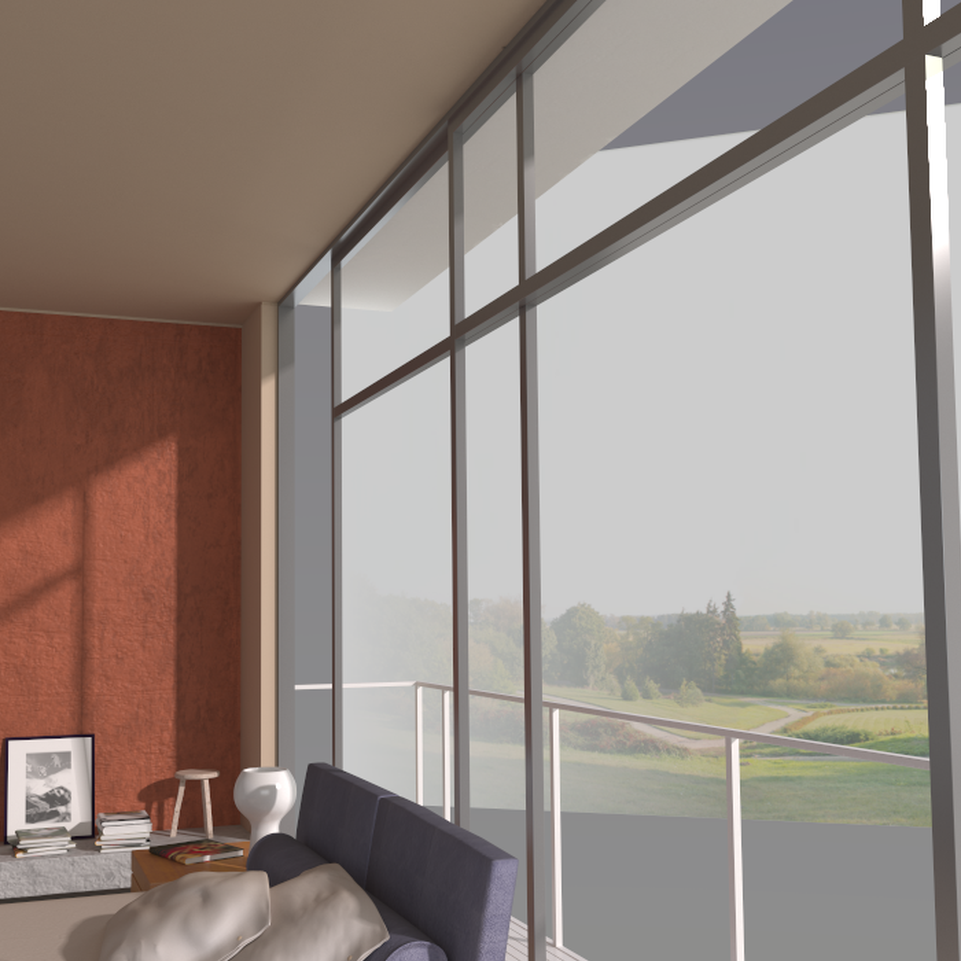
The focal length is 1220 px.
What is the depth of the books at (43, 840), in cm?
623.0
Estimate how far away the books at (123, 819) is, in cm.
636.3
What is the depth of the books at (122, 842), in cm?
635.6
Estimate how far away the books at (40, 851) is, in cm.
622.7
